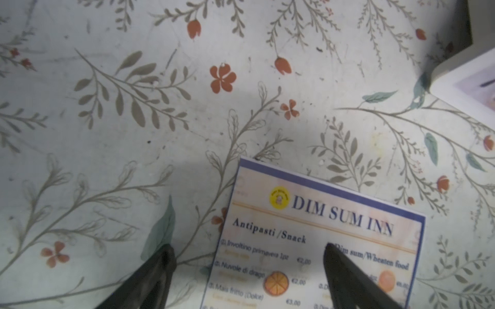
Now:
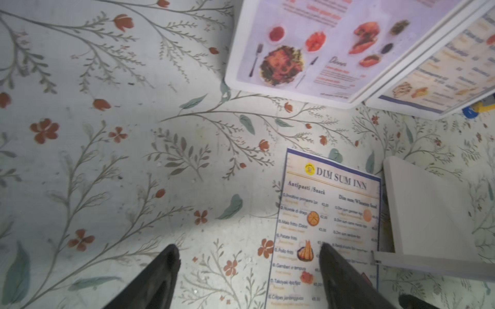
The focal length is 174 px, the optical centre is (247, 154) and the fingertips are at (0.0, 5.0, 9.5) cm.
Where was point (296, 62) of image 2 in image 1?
out of view
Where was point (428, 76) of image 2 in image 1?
out of view
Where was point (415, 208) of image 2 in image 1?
out of view
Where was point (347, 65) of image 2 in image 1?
out of view
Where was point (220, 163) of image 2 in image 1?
[386, 187]
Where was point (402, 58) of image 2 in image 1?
out of view
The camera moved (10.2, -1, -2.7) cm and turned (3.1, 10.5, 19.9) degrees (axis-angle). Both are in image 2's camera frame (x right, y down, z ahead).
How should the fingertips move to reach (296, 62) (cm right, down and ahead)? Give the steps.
Match in image 1: out of view, so can't triangulate
Depth by eye ~ 15.0 cm
Right of the camera ~ 4.2 cm
Down from the camera ~ -7.4 cm
Offset = (right, down, depth) - fingertips = (4.2, -7.4, 15.0) - (0.0, 5.0, 9.5) = (4.2, -12.4, 5.5) cm
Would the fingertips close on that exact spot? no
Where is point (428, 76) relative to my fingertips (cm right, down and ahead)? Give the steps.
Match in image 1: out of view, so can't triangulate
Depth by eye ~ 18.9 cm
Right of the camera ~ 19.8 cm
Down from the camera ~ -8.0 cm
Offset = (right, down, depth) - fingertips = (19.8, -8.0, 18.9) - (0.0, 5.0, 9.5) = (19.8, -13.0, 9.4) cm
Would the fingertips close on that exact spot? no
